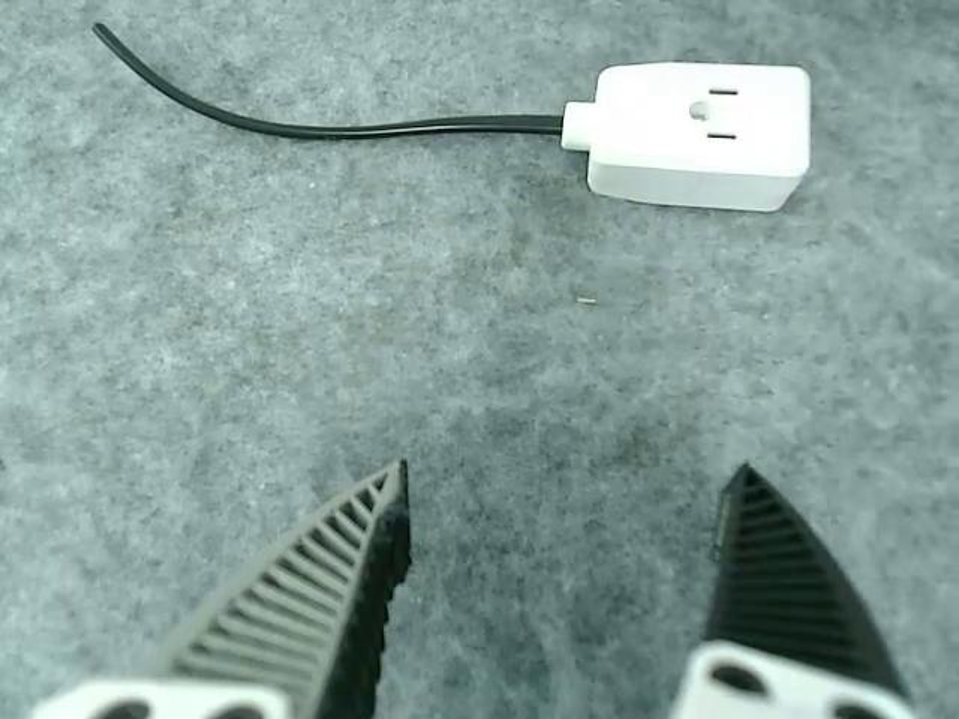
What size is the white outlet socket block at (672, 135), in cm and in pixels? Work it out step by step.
True size ≈ 5.6 cm
Edges: (562, 132), (809, 140)
Size in the image = √((809 - 562)² + (140 - 132)²) = 247 px
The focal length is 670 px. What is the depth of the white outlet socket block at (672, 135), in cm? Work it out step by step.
Distance from the camera = focal length · true size / size in the image = 670 · 5.6 / 247 = 15.2 cm
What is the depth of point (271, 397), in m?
0.16
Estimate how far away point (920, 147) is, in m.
0.17
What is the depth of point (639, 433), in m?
0.16
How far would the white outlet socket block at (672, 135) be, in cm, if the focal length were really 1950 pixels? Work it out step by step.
Distance from the camera = focal length · true size / size in the image = 1950 · 5.6 / 247 = 44.2 cm
